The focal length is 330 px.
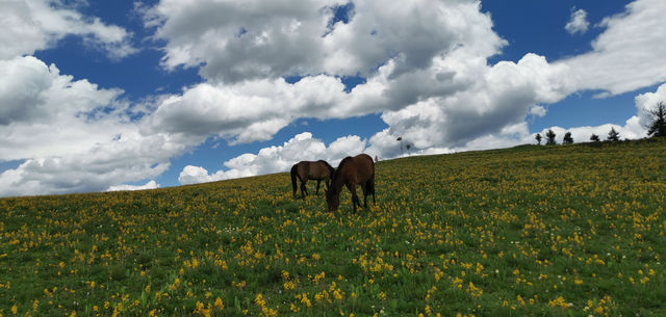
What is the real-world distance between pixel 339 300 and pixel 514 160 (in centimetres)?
4049

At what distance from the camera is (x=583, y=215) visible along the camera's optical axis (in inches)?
541

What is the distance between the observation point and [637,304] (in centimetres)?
656

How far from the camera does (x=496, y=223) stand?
13023mm

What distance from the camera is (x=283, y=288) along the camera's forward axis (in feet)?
25.6

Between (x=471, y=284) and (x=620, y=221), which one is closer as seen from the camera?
(x=471, y=284)

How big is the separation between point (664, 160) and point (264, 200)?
36.4 metres

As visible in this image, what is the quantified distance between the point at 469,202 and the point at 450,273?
10.6m

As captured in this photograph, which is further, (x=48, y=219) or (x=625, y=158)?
(x=625, y=158)

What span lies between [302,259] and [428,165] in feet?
135

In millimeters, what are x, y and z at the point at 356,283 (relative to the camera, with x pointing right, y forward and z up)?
(563, 7840, -3001)

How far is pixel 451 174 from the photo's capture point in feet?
108

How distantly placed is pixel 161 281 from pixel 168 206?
1256cm

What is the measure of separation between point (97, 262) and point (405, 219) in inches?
436

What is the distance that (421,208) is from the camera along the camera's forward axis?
16.5m

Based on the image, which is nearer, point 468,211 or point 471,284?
point 471,284

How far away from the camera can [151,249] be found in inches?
437

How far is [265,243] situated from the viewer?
1148 centimetres

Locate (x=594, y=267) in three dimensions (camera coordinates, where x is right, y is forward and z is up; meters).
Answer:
(6.70, 8.35, -2.80)

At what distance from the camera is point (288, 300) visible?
7.07 metres

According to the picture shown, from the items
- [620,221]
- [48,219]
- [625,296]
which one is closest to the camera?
[625,296]

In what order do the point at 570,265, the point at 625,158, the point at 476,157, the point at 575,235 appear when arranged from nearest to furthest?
the point at 570,265 → the point at 575,235 → the point at 625,158 → the point at 476,157

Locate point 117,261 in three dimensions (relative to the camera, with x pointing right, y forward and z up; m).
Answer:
(-6.57, 9.92, -3.13)
